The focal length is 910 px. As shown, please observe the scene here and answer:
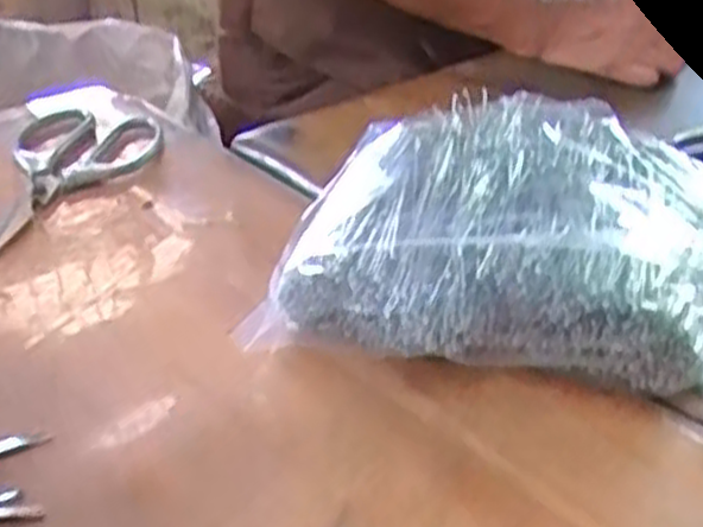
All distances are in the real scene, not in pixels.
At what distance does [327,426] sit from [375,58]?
478 mm

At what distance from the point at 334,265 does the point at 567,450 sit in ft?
0.47

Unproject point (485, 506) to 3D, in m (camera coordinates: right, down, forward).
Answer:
(0.058, 0.105, 0.397)

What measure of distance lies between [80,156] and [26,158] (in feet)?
0.13

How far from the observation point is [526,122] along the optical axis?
1.917 ft

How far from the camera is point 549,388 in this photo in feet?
1.53

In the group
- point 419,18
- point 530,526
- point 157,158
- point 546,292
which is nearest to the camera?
point 530,526

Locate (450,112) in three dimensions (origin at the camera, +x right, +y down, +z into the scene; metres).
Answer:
(0.063, -0.096, 0.578)

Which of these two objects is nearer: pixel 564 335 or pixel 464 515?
pixel 464 515

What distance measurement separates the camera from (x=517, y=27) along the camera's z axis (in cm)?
80.8

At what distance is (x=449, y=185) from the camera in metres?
0.52

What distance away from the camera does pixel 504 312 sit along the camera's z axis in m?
0.45

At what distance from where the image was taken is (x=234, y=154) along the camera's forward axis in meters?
0.62

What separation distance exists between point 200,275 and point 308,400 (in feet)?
0.55

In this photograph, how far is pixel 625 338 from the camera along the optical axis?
0.45m

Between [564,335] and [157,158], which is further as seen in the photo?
[157,158]

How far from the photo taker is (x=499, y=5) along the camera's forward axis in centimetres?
78.6

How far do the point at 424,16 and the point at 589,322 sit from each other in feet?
1.37

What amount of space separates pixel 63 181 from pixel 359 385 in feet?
0.86

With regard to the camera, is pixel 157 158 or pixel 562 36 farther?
pixel 562 36

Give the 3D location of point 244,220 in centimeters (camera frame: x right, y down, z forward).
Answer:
(-7.0, -2.8, 59.5)

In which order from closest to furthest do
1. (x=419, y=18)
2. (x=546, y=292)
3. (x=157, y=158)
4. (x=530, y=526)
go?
1. (x=530, y=526)
2. (x=546, y=292)
3. (x=157, y=158)
4. (x=419, y=18)

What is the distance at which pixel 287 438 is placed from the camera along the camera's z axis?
41.2 centimetres
